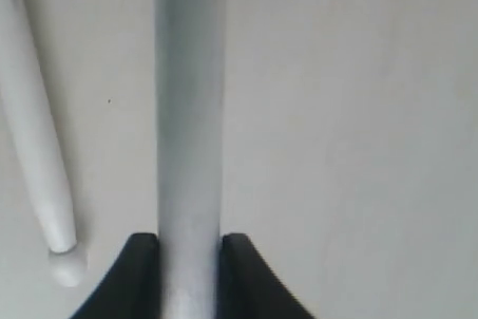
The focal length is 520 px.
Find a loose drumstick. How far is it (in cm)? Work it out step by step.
Location: (18, 86)
Edge pixels: (0, 94), (43, 83)
Span in the image = √((43 − 0)² + (94 − 83)²) = 44 px
Physical span ≈ 1.4 cm
Depth = focal length × physical span / span in the image = 520 × 1.4 / 44 = 16.5 cm
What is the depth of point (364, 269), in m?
0.25
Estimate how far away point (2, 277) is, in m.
0.20
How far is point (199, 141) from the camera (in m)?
0.11
